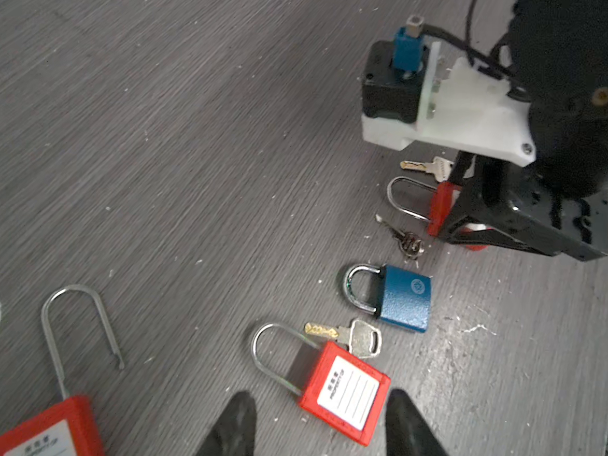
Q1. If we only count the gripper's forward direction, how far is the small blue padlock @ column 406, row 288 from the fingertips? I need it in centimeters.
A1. Around 13.3 centimeters to go.

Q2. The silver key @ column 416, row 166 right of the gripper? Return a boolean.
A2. true

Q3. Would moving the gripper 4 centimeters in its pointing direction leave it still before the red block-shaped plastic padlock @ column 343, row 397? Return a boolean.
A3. true

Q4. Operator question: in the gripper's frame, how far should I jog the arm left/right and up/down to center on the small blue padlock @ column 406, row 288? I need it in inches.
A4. To center the small blue padlock @ column 406, row 288 on the tool axis, the gripper moves 2.5 inches to the right and 2.6 inches down.

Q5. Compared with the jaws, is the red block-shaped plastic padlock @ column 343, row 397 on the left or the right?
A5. right

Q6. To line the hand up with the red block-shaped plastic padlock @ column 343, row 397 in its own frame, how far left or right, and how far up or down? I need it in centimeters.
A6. Go 1.7 centimeters to the right and 9.4 centimeters down.

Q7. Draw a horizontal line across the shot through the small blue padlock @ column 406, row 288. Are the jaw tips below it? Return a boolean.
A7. True.

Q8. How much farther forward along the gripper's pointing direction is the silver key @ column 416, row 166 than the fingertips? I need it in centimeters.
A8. Something like 22.4 centimeters.

